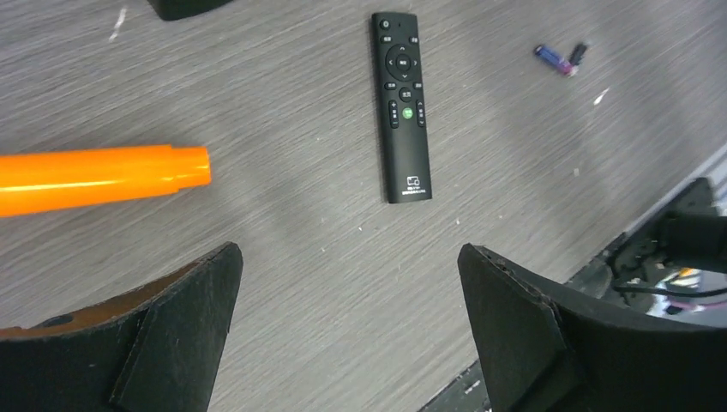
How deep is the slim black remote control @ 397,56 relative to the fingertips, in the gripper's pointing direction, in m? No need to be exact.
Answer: 0.20 meters
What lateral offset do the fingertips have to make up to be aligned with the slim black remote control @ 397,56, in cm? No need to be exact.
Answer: right by 3 centimeters
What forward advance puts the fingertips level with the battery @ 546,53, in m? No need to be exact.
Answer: 0.27 meters
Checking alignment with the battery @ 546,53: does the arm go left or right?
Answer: right
